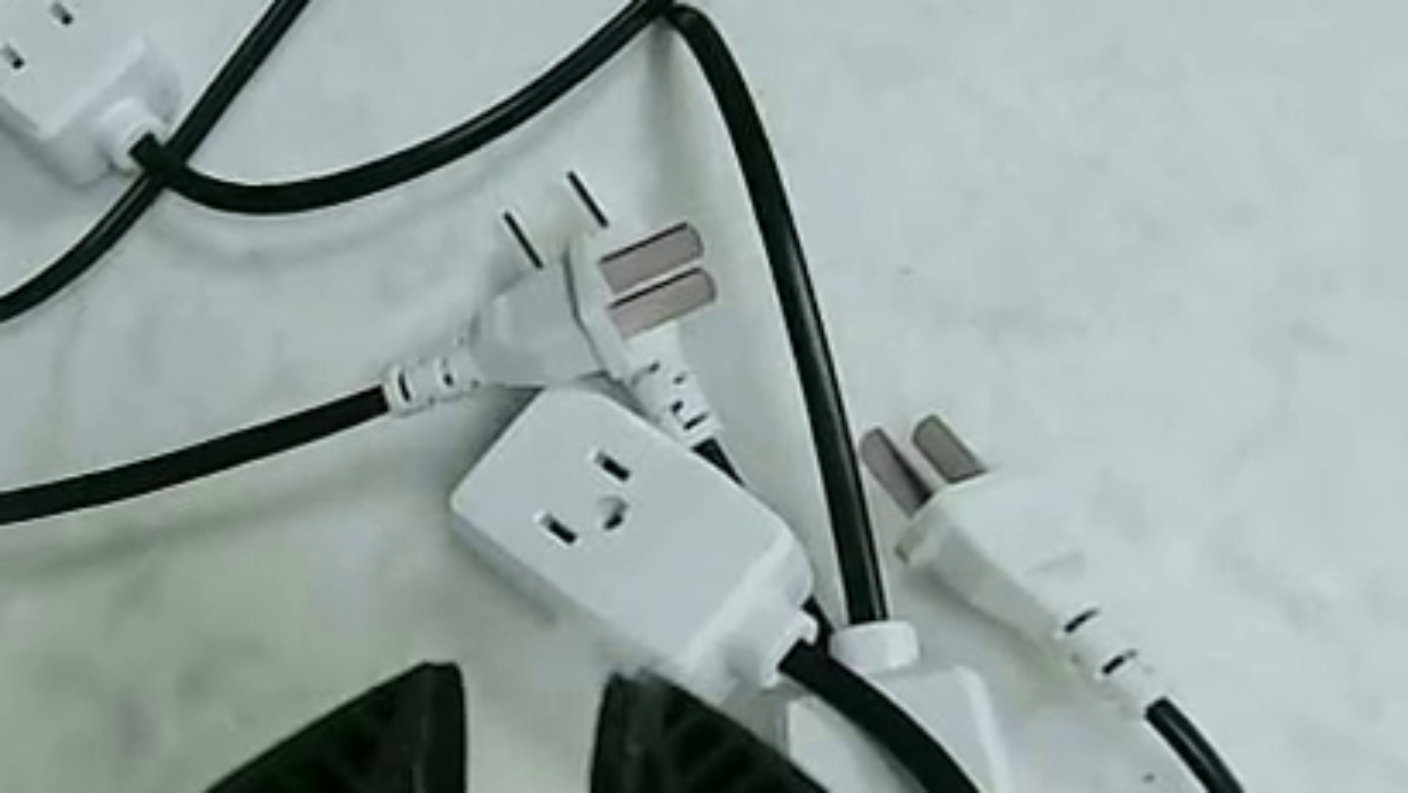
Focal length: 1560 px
- the white plug seen at column 585, row 506 width, estimated: 28 millimetres.
- the white plug seen at column 585, row 506 depth: 225 millimetres.
